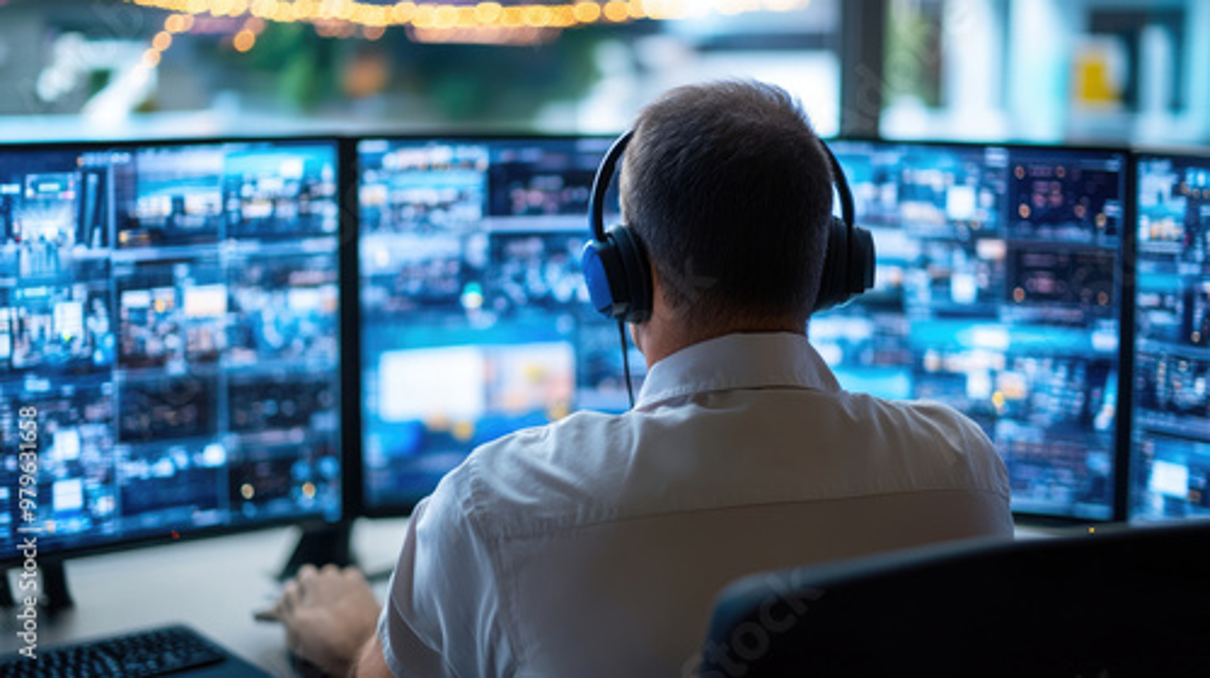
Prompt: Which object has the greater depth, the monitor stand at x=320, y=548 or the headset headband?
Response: The monitor stand

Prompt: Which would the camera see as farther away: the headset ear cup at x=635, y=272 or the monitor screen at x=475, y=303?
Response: The monitor screen

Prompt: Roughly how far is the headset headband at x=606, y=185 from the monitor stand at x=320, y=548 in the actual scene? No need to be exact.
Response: About 2 ft

